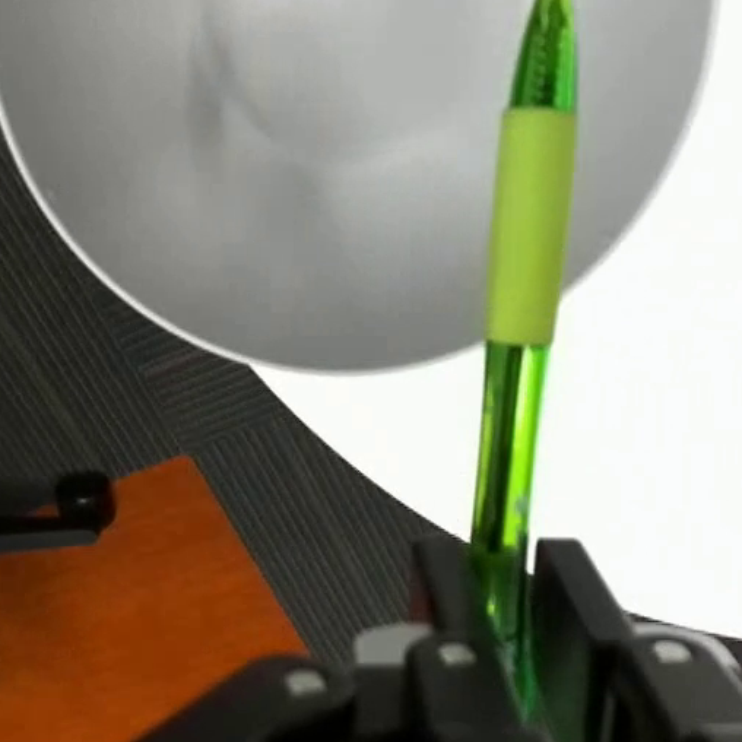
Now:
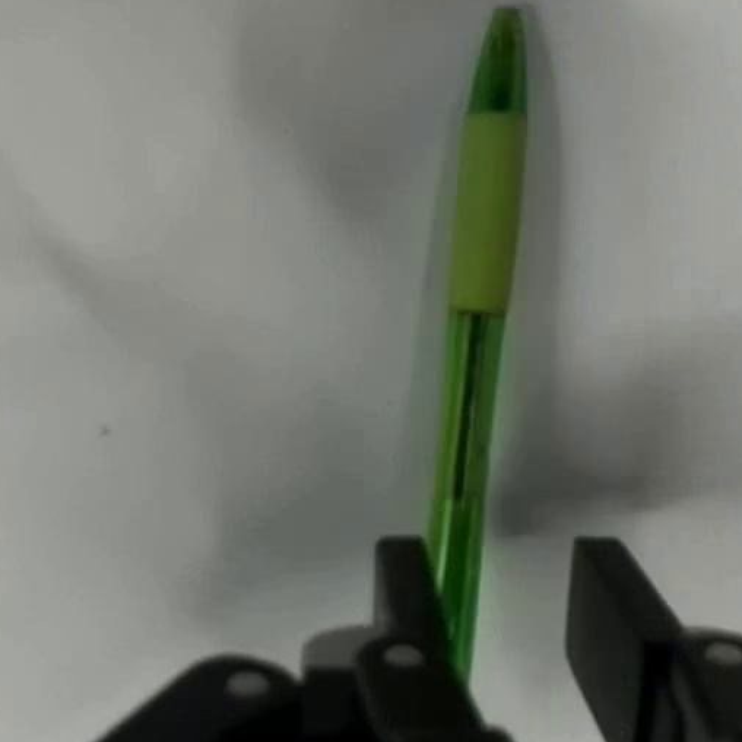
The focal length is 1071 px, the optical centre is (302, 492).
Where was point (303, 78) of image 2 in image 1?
out of view
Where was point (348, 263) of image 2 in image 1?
out of view
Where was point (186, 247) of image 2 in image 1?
out of view
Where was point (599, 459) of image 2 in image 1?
out of view
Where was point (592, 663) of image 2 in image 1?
on the gripper
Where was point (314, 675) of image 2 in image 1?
on the gripper
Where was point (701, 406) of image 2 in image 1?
out of view
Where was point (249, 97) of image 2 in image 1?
out of view
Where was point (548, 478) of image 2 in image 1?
out of view
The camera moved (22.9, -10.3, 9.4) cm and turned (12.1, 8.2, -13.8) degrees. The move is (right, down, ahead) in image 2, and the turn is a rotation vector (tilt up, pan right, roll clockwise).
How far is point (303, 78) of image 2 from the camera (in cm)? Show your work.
Match in image 1: out of view, so can't triangulate
Depth by eye ≈ 17.8 cm
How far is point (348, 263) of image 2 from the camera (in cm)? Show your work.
Match in image 1: out of view, so can't triangulate
Depth by eye ≈ 18.8 cm
